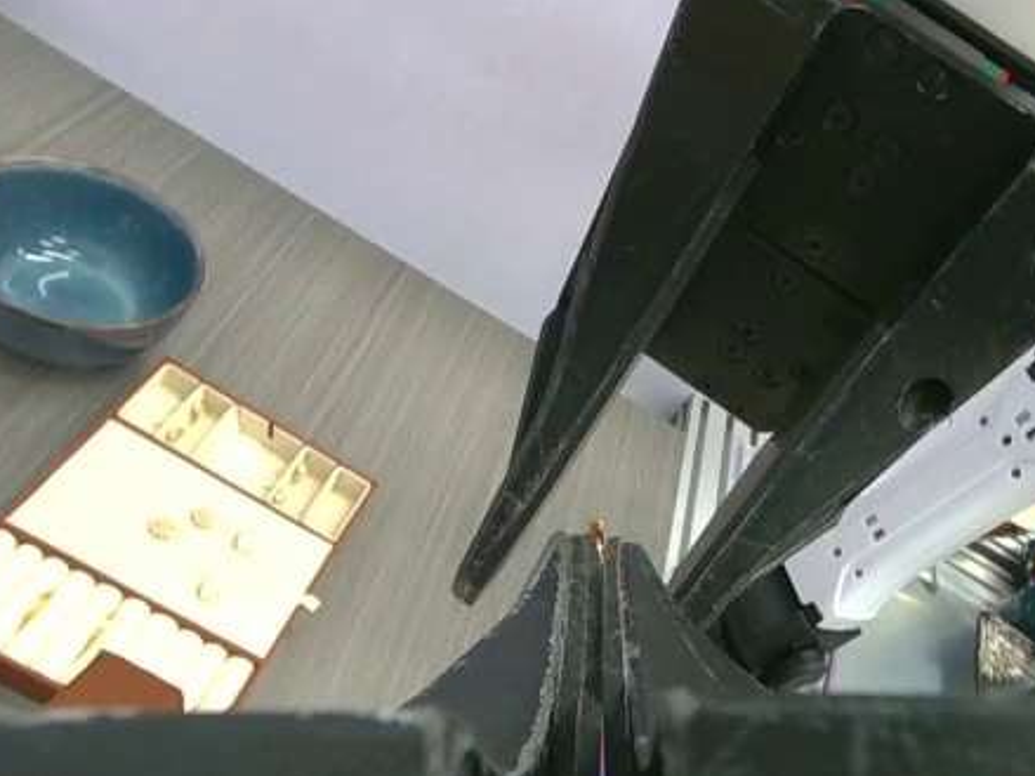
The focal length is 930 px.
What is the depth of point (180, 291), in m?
0.58
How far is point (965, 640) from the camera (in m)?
0.91
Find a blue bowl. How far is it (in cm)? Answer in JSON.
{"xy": [74, 267], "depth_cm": 58.8}
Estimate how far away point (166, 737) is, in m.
0.03
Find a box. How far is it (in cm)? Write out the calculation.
Pixel: (152, 567)
Edge pixels: (27, 489), (280, 641)
Apparent span = sqrt((280 - 27)**2 + (641 - 489)**2) = 295 px
Physical span ~ 15.4 cm
Depth = focal length * physical span / apparent span = 930 * 15.4 / 295 = 48.5 cm
